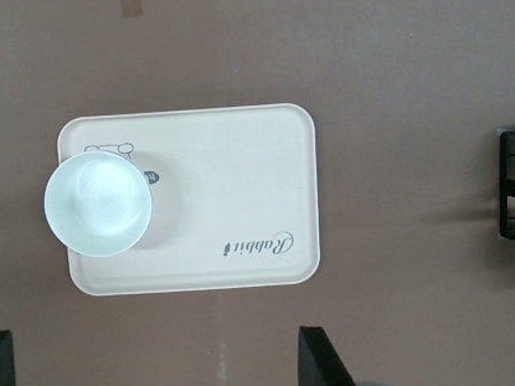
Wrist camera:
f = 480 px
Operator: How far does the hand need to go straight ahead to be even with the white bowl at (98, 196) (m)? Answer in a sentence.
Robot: Along the tool axis, the white bowl at (98, 196) sits beyond the tool tip by 0.41 m.
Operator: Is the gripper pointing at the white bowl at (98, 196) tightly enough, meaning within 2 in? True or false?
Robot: false
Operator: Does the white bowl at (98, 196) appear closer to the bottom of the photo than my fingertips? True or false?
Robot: False.
